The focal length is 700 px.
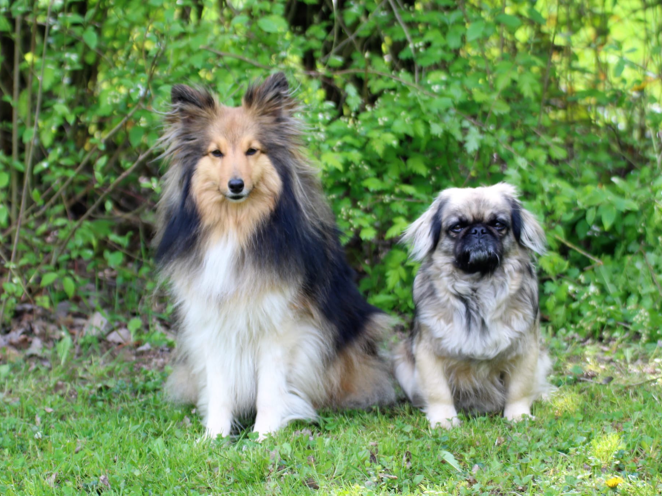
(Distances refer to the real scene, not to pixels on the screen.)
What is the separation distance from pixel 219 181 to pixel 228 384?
3.56 ft

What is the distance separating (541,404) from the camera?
154 inches

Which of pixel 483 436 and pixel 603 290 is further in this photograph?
pixel 603 290

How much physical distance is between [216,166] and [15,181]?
287 centimetres

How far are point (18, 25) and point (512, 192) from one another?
370cm

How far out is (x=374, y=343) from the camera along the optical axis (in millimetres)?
4198

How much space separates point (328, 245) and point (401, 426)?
1036 mm

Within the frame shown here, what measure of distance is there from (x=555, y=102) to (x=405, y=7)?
1.76 meters

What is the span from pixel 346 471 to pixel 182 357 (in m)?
1.38

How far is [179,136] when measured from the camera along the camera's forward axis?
3665 mm

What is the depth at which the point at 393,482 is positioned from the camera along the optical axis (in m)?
2.99

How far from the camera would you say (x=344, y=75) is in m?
5.67

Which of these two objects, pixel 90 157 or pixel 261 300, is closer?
pixel 261 300

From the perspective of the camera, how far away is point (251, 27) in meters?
4.87

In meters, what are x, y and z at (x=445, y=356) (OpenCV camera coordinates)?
(0.60, 0.57, 3.69)

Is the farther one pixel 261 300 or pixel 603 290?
pixel 603 290

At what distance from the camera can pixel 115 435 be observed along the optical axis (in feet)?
11.7

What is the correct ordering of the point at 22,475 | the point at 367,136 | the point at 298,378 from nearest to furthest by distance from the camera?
1. the point at 22,475
2. the point at 298,378
3. the point at 367,136

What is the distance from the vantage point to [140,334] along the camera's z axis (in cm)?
538

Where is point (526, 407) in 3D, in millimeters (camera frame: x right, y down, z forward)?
(1045, 856, 3756)

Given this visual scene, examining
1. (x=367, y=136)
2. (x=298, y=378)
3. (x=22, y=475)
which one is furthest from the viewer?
(x=367, y=136)

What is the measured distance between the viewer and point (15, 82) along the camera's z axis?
17.0 ft

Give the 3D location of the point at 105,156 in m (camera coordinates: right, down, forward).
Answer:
(-1.59, -0.64, 4.91)
